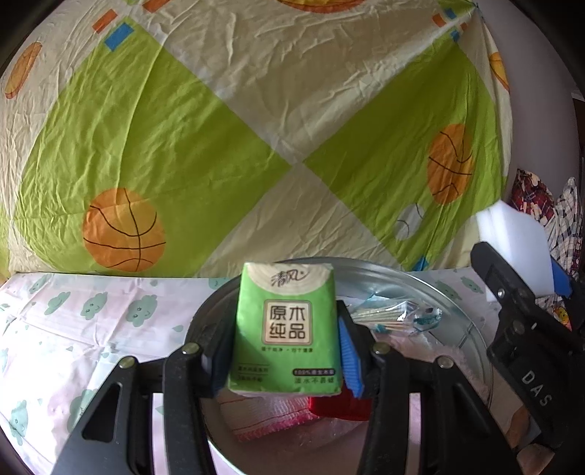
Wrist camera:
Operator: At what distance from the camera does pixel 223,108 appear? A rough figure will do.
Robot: It's roughly 21cm from the lens.
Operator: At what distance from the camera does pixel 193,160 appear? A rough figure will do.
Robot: It's roughly 24cm from the lens.
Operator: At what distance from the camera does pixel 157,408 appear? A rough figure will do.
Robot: It's roughly 14cm from the lens.
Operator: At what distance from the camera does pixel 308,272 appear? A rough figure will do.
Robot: It's roughly 12cm from the lens.
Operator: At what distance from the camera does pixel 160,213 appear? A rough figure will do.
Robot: It's roughly 26cm from the lens.
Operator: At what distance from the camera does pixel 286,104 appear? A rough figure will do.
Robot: It's roughly 23cm from the lens.
